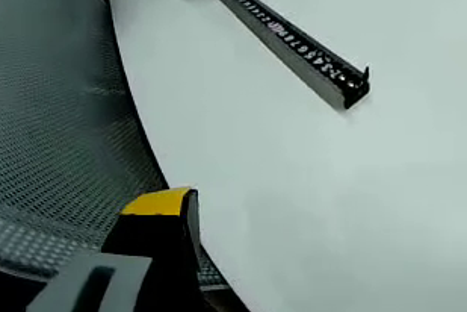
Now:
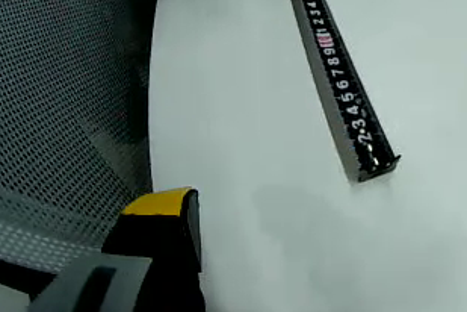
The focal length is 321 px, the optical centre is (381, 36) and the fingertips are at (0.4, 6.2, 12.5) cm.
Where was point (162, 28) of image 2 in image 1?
[133, 69]
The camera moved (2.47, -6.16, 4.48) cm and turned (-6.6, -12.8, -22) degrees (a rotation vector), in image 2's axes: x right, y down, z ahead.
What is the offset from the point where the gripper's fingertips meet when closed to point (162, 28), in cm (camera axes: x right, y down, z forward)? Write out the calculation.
Same point in image 1: (133, 69)
Lens distortion: too large to triangulate
Estimated depth ≈ 22.6 cm
Right of the camera ≈ -18.6 cm
Down from the camera ≈ -0.7 cm
Offset = (right, down, depth) − fingertips = (-18.6, -0.7, 22.6) − (0.4, 6.2, 12.5) = (-19.0, -6.9, 10.1) cm
Between the fingers? no
